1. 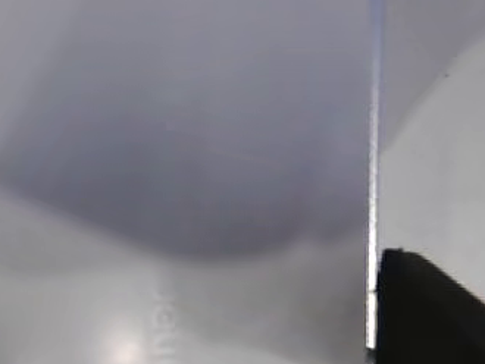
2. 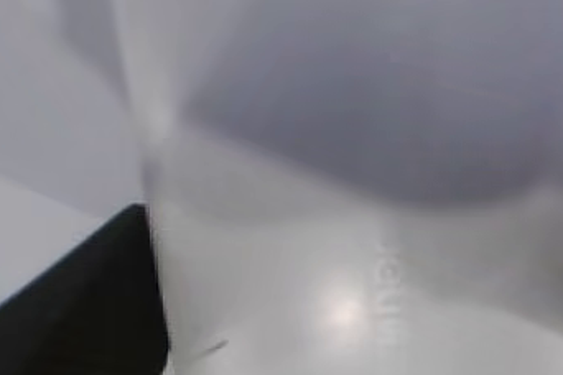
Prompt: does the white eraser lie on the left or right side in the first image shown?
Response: left

